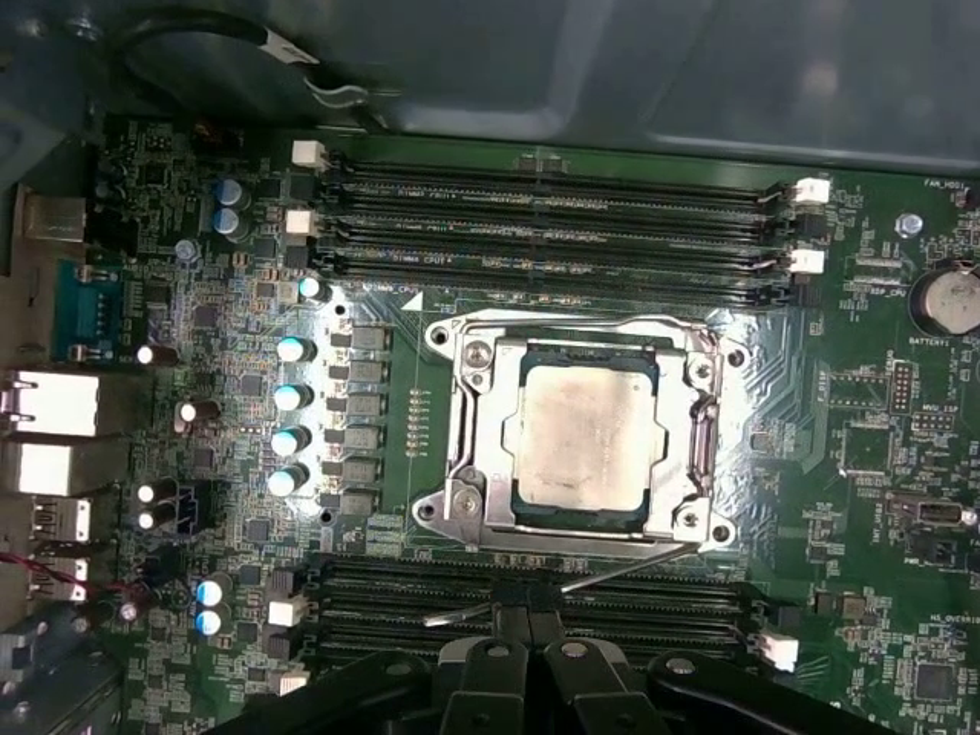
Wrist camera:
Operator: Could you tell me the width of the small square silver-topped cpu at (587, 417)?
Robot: 0.04m
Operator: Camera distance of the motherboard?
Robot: 0.20m
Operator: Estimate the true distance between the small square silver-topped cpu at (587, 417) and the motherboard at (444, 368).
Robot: 0.05m
